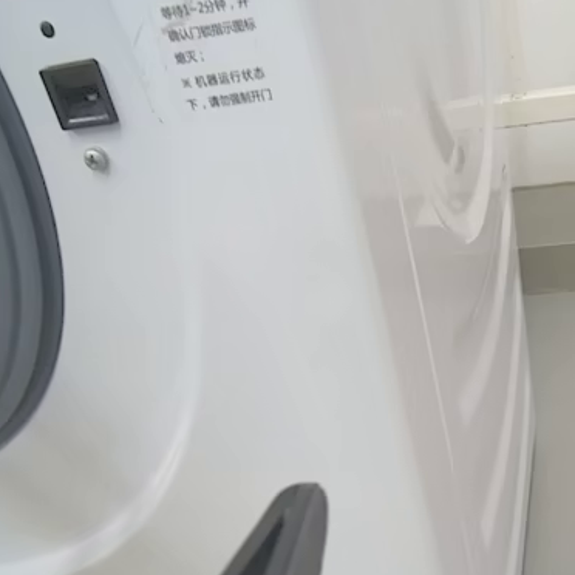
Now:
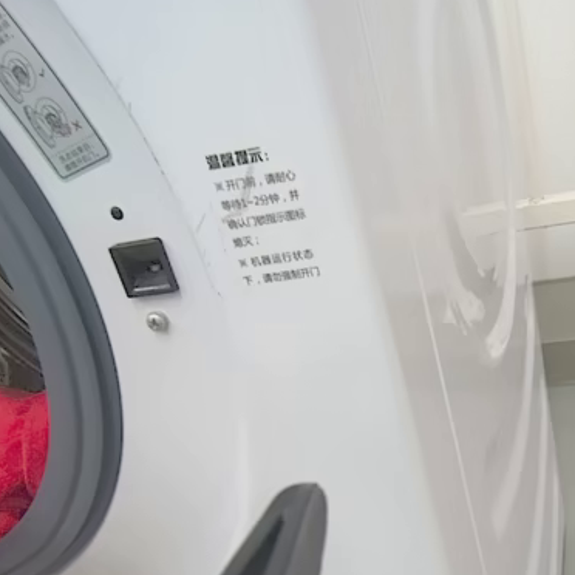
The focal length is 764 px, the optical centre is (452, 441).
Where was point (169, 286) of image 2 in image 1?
[107, 117]
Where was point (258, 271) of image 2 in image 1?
[204, 93]
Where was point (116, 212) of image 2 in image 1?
[47, 28]
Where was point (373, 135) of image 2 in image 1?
out of view
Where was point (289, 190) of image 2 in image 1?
out of view
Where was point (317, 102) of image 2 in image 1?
out of view
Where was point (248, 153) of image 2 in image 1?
out of view
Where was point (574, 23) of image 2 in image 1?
out of view
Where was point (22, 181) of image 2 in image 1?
out of view
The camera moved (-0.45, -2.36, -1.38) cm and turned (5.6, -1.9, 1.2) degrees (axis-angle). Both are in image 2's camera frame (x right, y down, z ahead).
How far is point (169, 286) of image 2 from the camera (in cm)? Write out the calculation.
In image 1: (107, 117)
Lens distortion: small
Without the rotation = (107, 117) rotated by (-5.6, 1.9, -1.2) degrees = (143, 212)
Disparity in y = 212 − 286 = -74 px
Pixels from centre = 212 − 441 = -229 px
Depth = (focal length × move down − pixels from centre × move ahead) ÷ disparity = (764 × (-2.36) − (-229) × (-1.38)) ÷ (-74) = (-1803.04 − 316.02) ÷ (-74) = -2119.06 ÷ (-74) = 28.6 cm
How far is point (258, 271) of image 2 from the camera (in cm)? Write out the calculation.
In image 1: (204, 93)
Lens distortion: small
Without the rotation = (204, 93) rotated by (-5.6, 1.9, -1.2) degrees = (234, 187)
Disparity in y = 187 − 271 = -84 px
Pixels from centre = 187 − 441 = -254 px
Depth = (focal length × move down − pixels from centre × move ahead) ÷ disparity = (764 × (-2.36) − (-254) × (-1.38)) ÷ (-84) = (-1803.04 − 350.52) ÷ (-84) = -2153.56 ÷ (-84) = 25.6 cm
